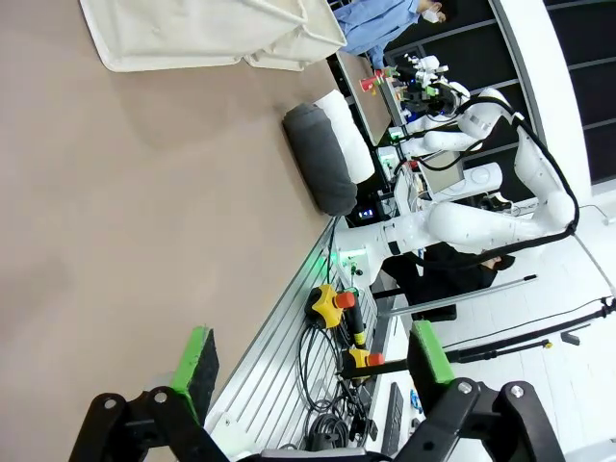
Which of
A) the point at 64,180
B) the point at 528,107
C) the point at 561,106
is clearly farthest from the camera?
the point at 528,107

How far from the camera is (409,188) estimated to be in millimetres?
2574

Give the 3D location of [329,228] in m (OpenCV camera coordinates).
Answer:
(0.065, -0.023, 1.035)

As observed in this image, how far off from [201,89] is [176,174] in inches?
5.66

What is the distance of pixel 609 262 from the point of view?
94.19 inches

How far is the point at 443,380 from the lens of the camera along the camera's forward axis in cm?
10.5

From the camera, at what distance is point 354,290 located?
95.3 cm

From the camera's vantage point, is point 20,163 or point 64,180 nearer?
point 20,163

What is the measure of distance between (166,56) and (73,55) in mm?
112

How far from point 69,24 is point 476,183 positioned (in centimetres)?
355.8

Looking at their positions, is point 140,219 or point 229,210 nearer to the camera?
point 140,219

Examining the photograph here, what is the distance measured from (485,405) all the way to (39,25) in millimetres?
395

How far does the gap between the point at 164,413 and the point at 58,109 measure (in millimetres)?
261

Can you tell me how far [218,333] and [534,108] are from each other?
14.857 feet

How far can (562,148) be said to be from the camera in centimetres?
334.8

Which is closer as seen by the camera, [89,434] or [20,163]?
[89,434]

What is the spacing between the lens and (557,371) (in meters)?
1.779

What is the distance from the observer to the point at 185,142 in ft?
1.173

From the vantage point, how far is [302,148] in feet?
1.935

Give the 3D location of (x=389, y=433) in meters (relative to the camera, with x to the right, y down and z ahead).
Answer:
(0.253, 0.611, 0.943)

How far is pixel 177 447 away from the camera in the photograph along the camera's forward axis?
0.242 feet

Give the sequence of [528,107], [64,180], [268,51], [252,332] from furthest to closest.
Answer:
[528,107] → [268,51] → [252,332] → [64,180]

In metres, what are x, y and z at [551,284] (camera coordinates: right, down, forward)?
(2.213, 0.435, 2.601)
